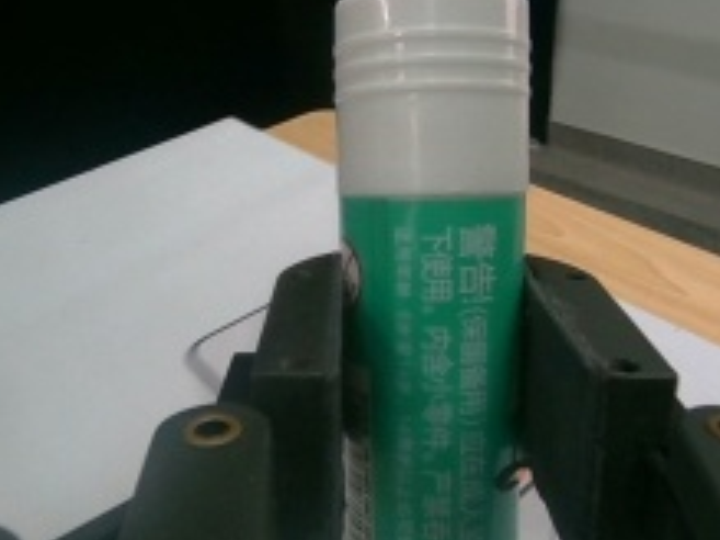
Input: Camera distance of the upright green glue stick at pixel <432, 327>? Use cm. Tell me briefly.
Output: It's roughly 8.8 centimeters from the lens.
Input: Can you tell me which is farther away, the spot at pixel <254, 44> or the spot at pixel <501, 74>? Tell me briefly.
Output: It would be the spot at pixel <254, 44>.
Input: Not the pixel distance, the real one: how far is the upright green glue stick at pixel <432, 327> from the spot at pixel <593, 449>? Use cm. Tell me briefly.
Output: About 2.4 centimeters apart.
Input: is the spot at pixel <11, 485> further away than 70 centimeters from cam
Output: No
